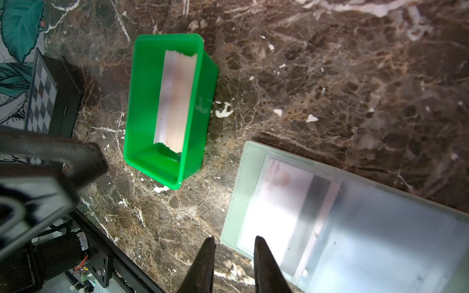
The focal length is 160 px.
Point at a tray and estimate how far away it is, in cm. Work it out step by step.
Location: (132, 106)
Endpoints: (128, 106), (210, 114)
Size in pixels = √((210 − 128)² + (114 − 106)²) = 82 px
Real size ≈ 9.5 cm
Distance from the camera = focal length × real size ÷ size in pixels = 160 × 9.5 ÷ 82 = 18.5 cm
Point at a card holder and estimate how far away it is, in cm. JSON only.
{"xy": [243, 193], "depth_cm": 16.0}
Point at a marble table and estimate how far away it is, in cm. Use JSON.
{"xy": [330, 76], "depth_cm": 12.8}
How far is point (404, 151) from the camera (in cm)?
11.0
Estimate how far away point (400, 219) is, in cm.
10.8
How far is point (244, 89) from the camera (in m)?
0.163
